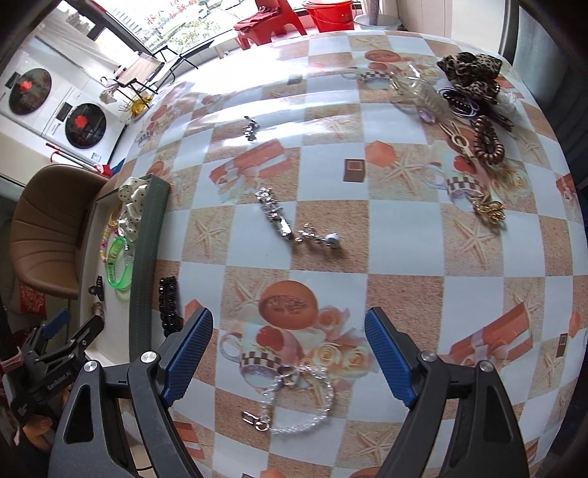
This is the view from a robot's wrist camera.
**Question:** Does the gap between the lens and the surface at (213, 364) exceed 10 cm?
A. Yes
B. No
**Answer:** A.

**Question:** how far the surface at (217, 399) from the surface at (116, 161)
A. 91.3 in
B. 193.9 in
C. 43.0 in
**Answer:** A.

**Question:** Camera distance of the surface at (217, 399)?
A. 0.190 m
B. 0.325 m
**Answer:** A.

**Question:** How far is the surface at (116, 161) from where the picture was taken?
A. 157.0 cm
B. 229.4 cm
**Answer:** A.

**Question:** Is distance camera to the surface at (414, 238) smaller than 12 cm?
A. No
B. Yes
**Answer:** A.

